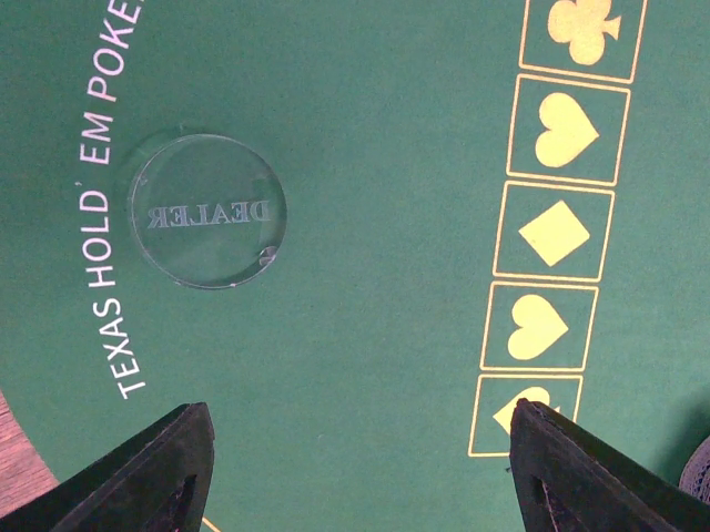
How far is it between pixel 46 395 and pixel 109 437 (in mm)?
31

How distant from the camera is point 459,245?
0.194 meters

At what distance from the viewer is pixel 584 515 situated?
0.210 ft

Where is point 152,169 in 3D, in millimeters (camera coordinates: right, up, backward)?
(-80, 39, -166)

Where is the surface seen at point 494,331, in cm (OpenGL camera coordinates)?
(6.3, -2.9, -20.4)

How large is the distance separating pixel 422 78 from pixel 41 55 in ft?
0.472

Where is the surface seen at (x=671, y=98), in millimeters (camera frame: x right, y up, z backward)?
(143, 79, -197)

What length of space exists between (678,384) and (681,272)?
0.060m

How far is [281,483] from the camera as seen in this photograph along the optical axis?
0.659ft

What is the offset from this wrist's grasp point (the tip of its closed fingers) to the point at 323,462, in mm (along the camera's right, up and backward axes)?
(-17, -56, -107)

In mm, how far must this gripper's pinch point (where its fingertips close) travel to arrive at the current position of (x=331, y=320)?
98

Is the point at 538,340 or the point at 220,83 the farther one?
the point at 538,340

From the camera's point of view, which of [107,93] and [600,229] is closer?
[107,93]

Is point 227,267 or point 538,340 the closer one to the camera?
point 227,267

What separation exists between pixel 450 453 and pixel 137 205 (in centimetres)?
18.0

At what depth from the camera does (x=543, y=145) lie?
19.2 centimetres

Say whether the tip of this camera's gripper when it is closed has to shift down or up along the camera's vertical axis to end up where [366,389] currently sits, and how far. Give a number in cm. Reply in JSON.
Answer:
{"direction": "down", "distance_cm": 2.0}

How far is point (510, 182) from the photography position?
192mm

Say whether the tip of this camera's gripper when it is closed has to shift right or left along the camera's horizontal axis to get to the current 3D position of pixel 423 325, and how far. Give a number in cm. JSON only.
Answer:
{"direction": "right", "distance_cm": 2.8}

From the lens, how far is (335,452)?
0.664ft

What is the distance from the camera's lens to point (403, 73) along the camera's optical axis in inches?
6.99

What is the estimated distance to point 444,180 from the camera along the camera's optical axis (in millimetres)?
188

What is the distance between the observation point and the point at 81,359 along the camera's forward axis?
0.581 ft

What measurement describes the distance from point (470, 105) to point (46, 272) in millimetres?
186
